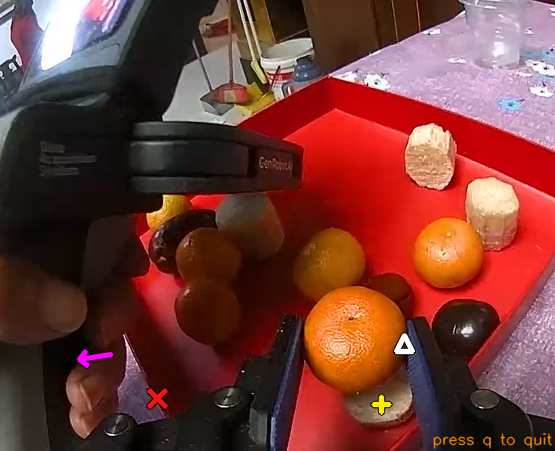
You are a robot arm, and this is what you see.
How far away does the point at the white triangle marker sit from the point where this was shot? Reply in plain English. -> It's about 10.8 cm away.
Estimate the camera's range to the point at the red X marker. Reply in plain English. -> Maybe 14.0 cm.
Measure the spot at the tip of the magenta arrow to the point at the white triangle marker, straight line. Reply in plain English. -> Best guess: 10.8 cm.
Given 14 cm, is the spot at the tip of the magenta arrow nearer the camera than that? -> yes
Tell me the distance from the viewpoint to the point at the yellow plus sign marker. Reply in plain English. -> Estimated at 12.4 cm.
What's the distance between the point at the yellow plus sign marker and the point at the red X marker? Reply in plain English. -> I'd say 9.0 cm.
